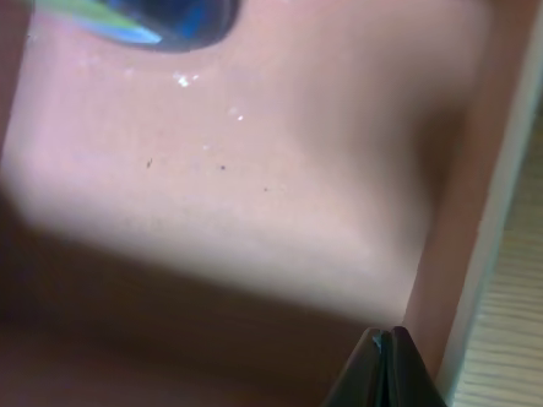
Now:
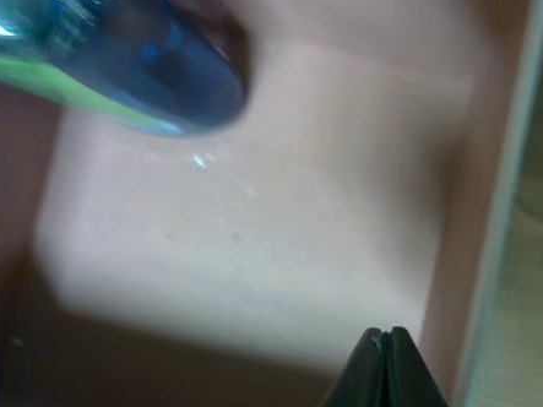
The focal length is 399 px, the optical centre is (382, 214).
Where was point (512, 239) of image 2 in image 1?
[537, 153]
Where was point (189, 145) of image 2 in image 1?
[169, 60]
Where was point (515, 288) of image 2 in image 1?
[540, 207]
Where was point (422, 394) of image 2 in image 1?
on the gripper
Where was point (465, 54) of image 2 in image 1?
out of view
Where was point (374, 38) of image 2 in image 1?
out of view
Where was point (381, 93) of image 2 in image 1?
out of view
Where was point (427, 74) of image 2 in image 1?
out of view
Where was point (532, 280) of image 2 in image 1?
out of view
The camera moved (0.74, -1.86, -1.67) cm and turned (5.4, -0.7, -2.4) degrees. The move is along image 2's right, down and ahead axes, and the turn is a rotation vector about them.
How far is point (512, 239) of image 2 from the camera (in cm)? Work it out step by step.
Same point in image 1: (537, 153)
Lens distortion: small
Without the rotation = (537, 153) rotated by (-5.4, 0.7, 2.4) degrees = (543, 197)
Disparity in y = 197 - 239 = -42 px
Pixels from centre = 197 - 214 = -17 px
Depth = (focal length * move down - pixels from centre * move ahead) / disparity = (399 * (-1.86) - (-17) * (-1.67)) / (-42) = (-742.14 - 28.39) / (-42) = -770.53 / (-42) = 18.3 cm
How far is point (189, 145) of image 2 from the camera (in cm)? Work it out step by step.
Same point in image 1: (169, 60)
Lens distortion: small
Without the rotation = (169, 60) rotated by (-5.4, 0.7, 2.4) degrees = (187, 94)
Disparity in y = 94 - 145 = -51 px
Pixels from centre = 94 - 214 = -120 px
Depth = (focal length * move down - pixels from centre * move ahead) / disparity = (399 * (-1.86) - (-120) * (-1.67)) / (-51) = (-742.14 - 200.4) / (-51) = -942.54 / (-51) = 18.5 cm
